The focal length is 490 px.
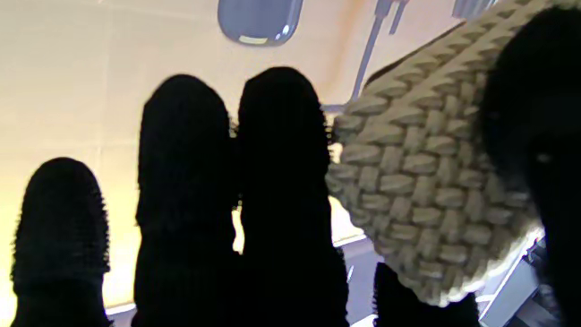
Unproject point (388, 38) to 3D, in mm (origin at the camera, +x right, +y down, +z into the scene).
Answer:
(104, -131, 532)

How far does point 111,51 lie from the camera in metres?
0.34

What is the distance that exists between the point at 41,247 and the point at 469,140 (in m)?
0.09

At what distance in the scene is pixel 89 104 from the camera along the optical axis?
346mm

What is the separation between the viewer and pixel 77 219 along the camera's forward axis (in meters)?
0.11

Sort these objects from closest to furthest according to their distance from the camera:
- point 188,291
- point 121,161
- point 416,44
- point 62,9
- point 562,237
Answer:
1. point 562,237
2. point 188,291
3. point 62,9
4. point 121,161
5. point 416,44

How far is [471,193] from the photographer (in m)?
0.09

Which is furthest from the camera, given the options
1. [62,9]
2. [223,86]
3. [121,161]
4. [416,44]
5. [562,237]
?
[416,44]

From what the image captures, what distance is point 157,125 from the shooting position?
0.295 feet

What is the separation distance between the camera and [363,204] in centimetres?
9.1

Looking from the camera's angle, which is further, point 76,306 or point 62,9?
point 62,9

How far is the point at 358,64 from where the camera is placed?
51.6 centimetres

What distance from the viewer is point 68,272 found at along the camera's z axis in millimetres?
104

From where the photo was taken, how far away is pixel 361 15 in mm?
490

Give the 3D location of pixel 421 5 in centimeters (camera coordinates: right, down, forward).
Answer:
(14.1, -17.0, 54.5)

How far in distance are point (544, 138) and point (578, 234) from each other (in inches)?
0.58

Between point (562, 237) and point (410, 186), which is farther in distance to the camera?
point (410, 186)

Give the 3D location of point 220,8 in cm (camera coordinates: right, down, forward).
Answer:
(-5.4, -11.9, 38.4)

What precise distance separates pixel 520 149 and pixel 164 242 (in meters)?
0.06

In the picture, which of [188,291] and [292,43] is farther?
[292,43]

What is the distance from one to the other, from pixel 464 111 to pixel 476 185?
1.4cm

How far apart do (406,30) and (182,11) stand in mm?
277

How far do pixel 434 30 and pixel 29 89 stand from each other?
439mm
